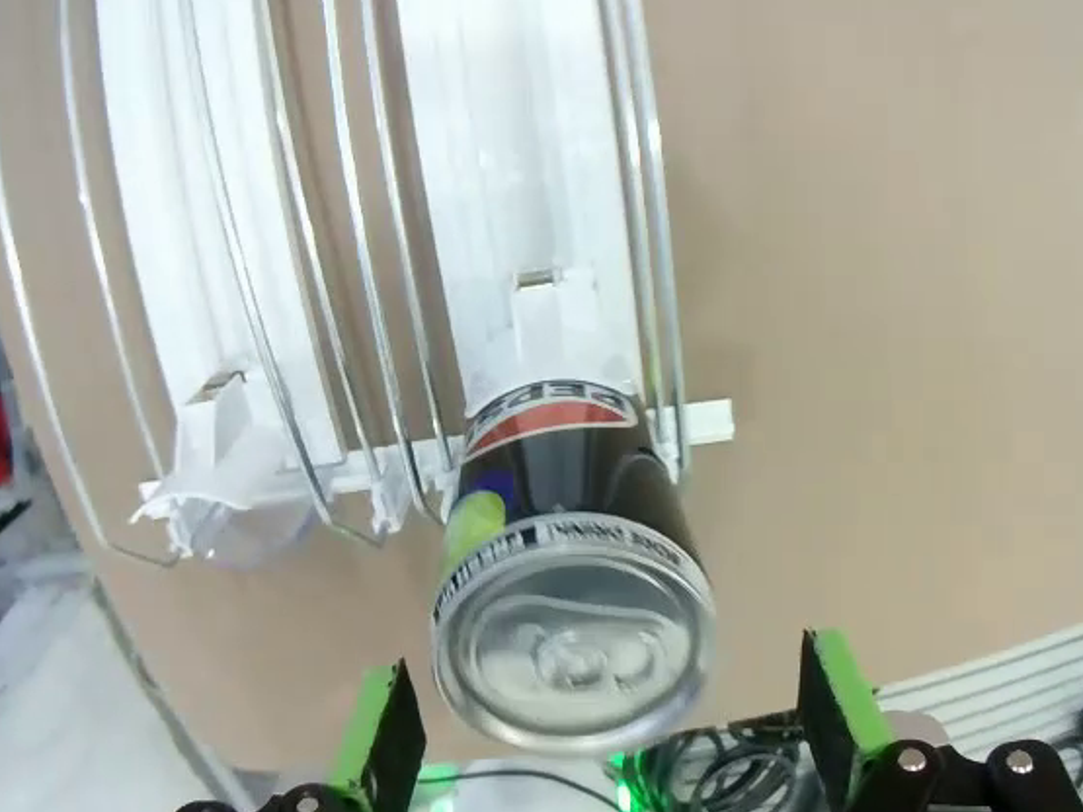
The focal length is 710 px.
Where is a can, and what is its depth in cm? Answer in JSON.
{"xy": [572, 611], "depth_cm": 12.2}
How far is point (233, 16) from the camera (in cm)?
19.4
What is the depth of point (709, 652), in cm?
12.6
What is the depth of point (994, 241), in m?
0.244
